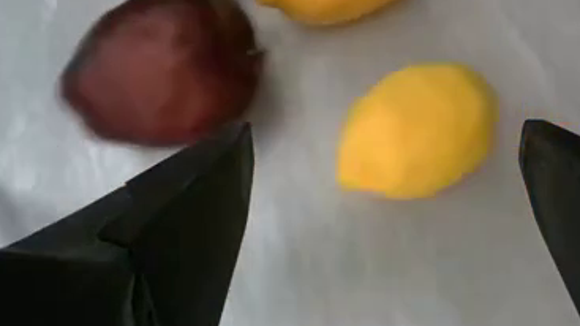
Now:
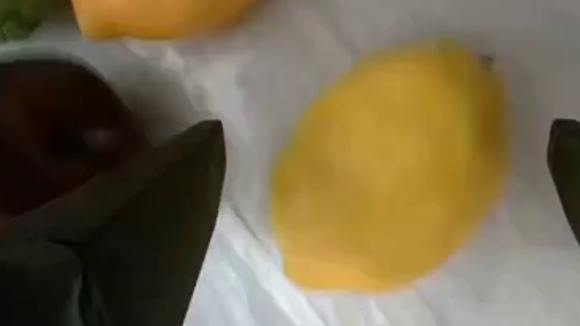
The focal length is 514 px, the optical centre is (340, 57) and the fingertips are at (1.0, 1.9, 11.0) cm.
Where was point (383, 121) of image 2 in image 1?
[436, 90]
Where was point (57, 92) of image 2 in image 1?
[238, 19]
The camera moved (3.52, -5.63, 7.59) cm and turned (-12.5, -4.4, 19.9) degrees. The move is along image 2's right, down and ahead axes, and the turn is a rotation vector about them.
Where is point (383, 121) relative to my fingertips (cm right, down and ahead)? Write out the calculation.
Same point in image 1: (436, 90)
Lens distortion: small
Corrected for the turn = (436, 90) rotated by (12.5, 4.4, -19.9) degrees = (465, -64)
Disparity in y = -64 − 121 = -185 px
Pixels from centre = -64 − 57 = -121 px
Depth = (focal length × move down − pixels from centre × move ahead) / disparity = (514 × (-5.63) − (-121) × 7.59) / (-185) = (-2893.82 − (-918.39)) / (-185) = -1975.43 / (-185) = 10.7 cm
Right of the camera = (x − centre x) × depth / focal length = (383 − 340) × 10.7 / 514 = 0.9 cm
Down from the camera = (y − centre y) × depth / focal length = (121 − 57) × 10.7 / 514 = 1.3 cm
From the fingertips = (right, down, depth) − fingertips = (0.9, 1.3, 10.7) − (1.0, 1.9, 11.0) = (-0.1, -0.6, -0.3) cm
Is that point where the fingertips would close? yes
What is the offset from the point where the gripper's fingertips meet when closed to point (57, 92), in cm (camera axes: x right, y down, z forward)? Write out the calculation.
Same point in image 1: (238, 19)
Lens distortion: small
Corrected for the turn = (238, 19) rotated by (12.5, 4.4, -19.9) degrees = (249, -62)
Disparity in x = 249 − 57 = 192 px
Pixels from centre = 249 − 340 = -91 px
Depth = (focal length × move right − pixels from centre × move ahead) / disparity = (514 × 3.52 − (-91) × 7.59) / 192 = (1809.28 − (-690.69)) / 192 = 2499.97 / 192 = 13.0 cm
Right of the camera = (x − centre x) × depth / focal length = (57 − 340) × 13.0 / 514 = -7.2 cm
Down from the camera = (y − centre y) × depth / focal length = (92 − 57) × 13.0 / 514 = 0.9 cm
From the fingertips = (right, down, depth) − fingertips = (-7.2, 0.9, 13.0) − (1.0, 1.9, 11.0) = (-8.2, -1.0, 2.0) cm
Is that point where the fingertips would close? no
